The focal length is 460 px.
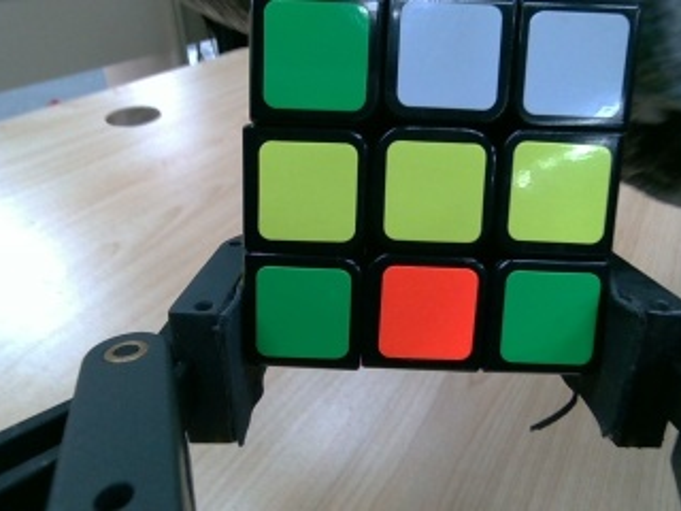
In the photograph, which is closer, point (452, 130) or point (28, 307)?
point (452, 130)

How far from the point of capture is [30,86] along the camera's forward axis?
1449 mm

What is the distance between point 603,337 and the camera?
0.265 ft

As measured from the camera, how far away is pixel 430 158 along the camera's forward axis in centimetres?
7.6

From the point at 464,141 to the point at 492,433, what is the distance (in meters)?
0.153

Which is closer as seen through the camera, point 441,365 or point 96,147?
point 441,365

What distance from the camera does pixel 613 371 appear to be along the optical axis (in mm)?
77

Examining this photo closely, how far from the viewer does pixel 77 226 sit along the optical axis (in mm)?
300

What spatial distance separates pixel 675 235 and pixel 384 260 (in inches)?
12.28

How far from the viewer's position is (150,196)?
32.9 cm

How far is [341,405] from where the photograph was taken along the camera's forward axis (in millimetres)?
199

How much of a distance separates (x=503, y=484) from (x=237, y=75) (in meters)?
0.508

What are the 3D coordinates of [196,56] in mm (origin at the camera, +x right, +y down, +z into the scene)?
(-560, -779, 1813)

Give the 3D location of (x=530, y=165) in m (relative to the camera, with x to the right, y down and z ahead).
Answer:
(0.032, -0.015, 0.075)

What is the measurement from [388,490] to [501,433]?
0.177 ft

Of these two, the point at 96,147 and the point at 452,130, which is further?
the point at 96,147

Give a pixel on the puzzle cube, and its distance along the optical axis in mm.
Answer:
[430, 182], 77 mm

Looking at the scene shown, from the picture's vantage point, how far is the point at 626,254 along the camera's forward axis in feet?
0.930
